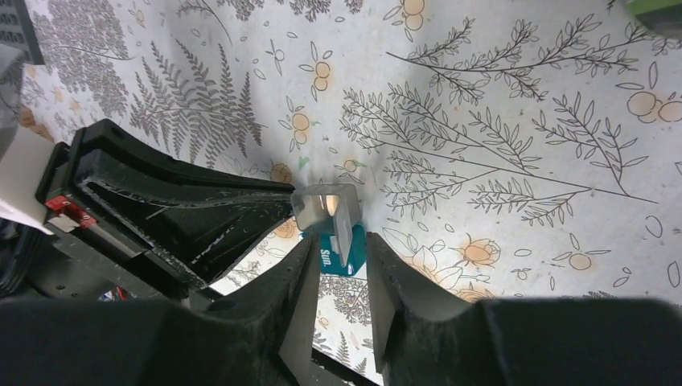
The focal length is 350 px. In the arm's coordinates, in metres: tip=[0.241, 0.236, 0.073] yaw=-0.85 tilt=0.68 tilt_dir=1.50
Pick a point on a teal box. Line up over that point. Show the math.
Teal box: at (330, 260)
Spot straight below the gripper: (401, 187)
Gap right in the picture ≈ -0.037 m
Gap up in the picture ≈ -0.049 m
Picture right, in the arm's axes = (cos(yaw), sin(yaw)) = (cos(-0.85), sin(-0.85)) = (0.660, -0.751)
Picture up, in the arm's axes = (-sin(yaw), cos(yaw)) = (0.751, 0.660)
Move = gap right * picture right + gap up * picture up = -0.037 * (0.660, -0.751) + (-0.049) * (0.751, 0.660) = (-0.061, -0.005) m
Target = tip + move = (0.241, 0.236) + (-0.061, -0.005) = (0.180, 0.231) m
Distance to move = sqrt((-0.061)^2 + (-0.005)^2) = 0.061 m
Already lined up (within 0.02 m)? 0.061 >= 0.02, so no
